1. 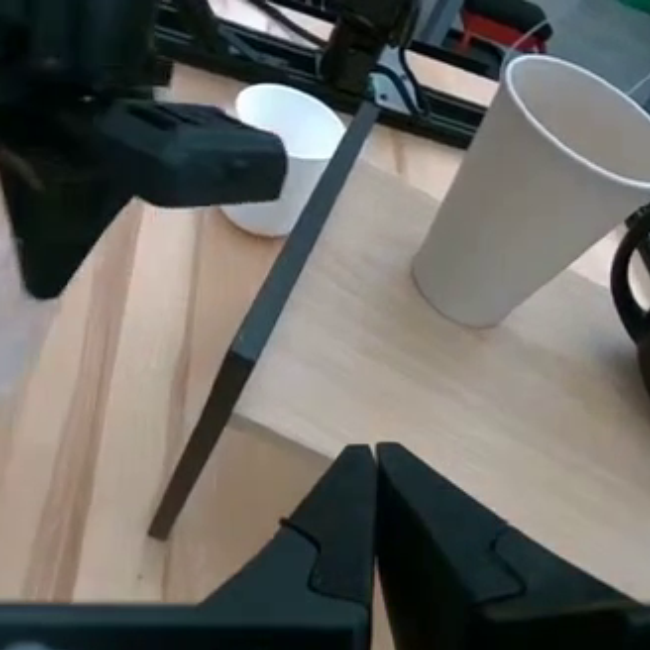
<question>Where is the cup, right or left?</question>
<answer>right</answer>
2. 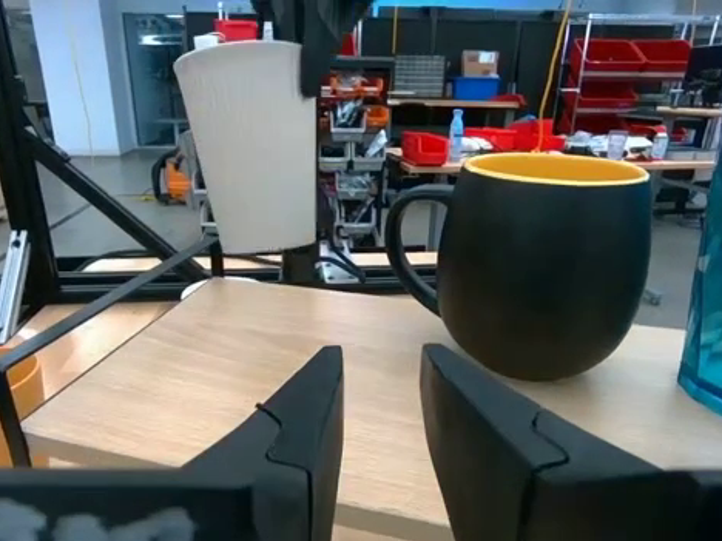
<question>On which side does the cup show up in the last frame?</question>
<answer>left</answer>
